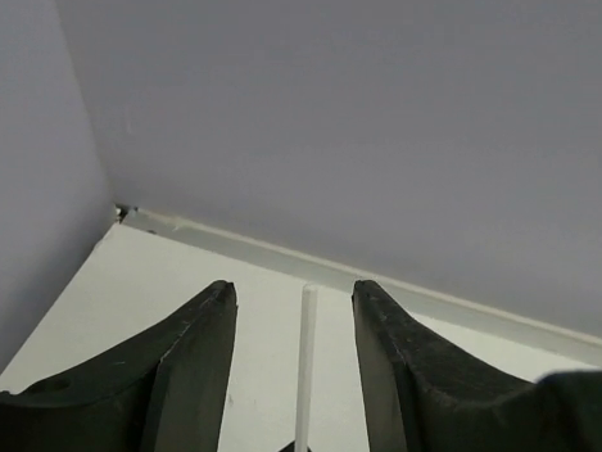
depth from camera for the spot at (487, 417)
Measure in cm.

4.2

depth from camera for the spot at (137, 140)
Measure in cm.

48.1

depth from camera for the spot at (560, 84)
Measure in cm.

32.5

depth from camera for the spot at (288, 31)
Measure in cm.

35.6

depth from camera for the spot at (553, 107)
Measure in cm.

33.8

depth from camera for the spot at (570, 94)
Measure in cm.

32.8

